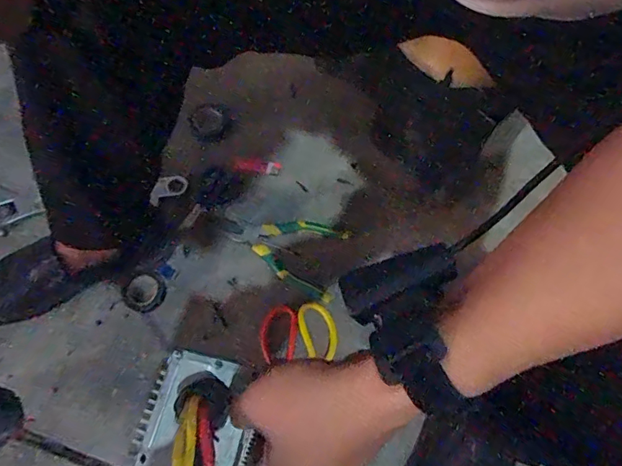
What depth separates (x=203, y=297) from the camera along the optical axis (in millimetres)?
687

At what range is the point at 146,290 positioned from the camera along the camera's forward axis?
68.5cm

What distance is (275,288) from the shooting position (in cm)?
68.1

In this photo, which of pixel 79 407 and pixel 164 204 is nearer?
pixel 79 407

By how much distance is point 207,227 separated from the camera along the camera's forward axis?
0.725 m

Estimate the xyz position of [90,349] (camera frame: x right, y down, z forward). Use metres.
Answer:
(-0.311, 0.163, 0.662)

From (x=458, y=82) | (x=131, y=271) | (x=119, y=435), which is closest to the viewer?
(x=458, y=82)

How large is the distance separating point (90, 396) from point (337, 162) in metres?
0.498

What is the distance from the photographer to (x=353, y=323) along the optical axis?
64.1cm

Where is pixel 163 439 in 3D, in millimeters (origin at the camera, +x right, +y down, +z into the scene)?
(-98, 137, 314)

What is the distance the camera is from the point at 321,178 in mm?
752

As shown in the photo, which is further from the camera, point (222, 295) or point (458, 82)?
point (222, 295)

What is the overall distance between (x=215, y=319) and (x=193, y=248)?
0.118 meters

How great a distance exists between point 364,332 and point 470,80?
35.7 cm

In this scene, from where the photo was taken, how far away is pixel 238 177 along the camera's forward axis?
0.752 meters

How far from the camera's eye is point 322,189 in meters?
0.744

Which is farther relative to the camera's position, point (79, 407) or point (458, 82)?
point (79, 407)

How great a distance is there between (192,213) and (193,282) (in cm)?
11.3

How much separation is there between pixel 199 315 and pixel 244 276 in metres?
0.085

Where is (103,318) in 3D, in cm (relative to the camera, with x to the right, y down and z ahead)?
(-30.0, 12.3, 67.4)

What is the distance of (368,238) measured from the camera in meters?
0.682

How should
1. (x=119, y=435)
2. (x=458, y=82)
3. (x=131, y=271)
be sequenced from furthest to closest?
1. (x=131, y=271)
2. (x=119, y=435)
3. (x=458, y=82)

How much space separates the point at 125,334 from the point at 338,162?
41.8 centimetres
